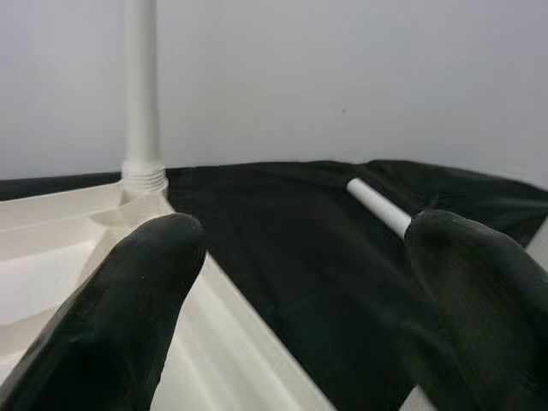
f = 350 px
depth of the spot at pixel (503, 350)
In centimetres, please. 6.5 cm
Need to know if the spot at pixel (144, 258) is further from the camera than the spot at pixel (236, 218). no
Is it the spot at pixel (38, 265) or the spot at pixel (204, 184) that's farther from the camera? the spot at pixel (204, 184)
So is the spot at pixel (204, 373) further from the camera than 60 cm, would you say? no
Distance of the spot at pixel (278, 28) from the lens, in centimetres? 44.9 cm
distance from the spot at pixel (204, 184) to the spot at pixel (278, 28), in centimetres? 23.4 cm
